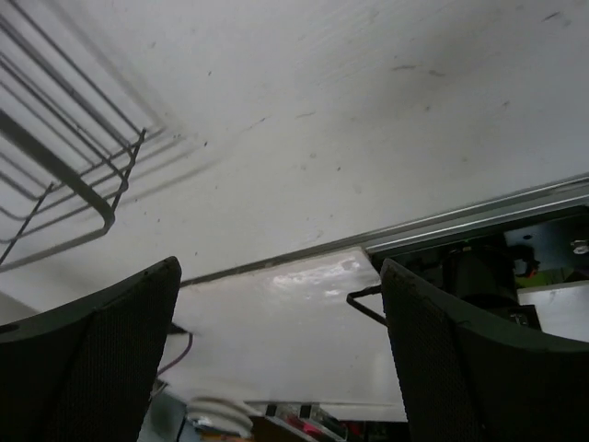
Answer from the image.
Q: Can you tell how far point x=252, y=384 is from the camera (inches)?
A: ~33.3 in
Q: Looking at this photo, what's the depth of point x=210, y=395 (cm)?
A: ~101.2 cm
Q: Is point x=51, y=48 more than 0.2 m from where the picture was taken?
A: yes
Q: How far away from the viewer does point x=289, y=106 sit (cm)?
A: ~28.2 cm
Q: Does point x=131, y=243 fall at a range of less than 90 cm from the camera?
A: yes
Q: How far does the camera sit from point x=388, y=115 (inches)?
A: ~10.7 in
